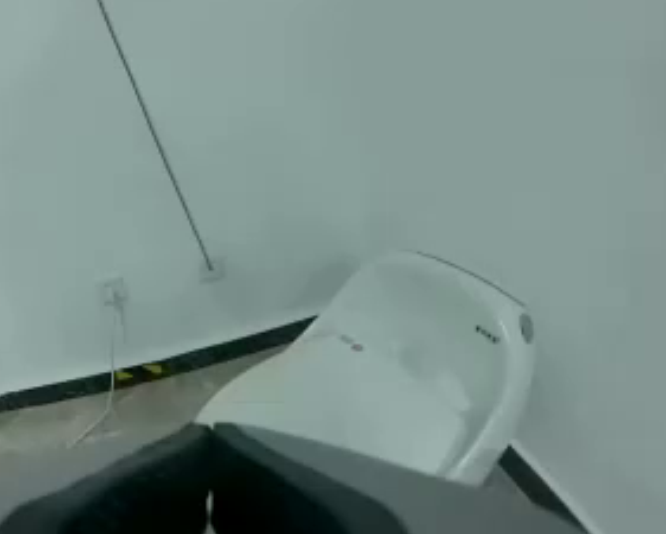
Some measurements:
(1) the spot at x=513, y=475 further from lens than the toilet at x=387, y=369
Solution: Yes.
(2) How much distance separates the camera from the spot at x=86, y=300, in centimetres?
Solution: Maybe 99.7 centimetres.
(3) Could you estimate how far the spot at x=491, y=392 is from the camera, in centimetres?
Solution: 61.1 centimetres.
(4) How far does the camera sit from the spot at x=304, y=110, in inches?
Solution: 44.3 inches or so.
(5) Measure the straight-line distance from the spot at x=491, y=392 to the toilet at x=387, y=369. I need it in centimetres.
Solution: 19.5 centimetres
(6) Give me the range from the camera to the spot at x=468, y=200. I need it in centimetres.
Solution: About 97.4 centimetres.
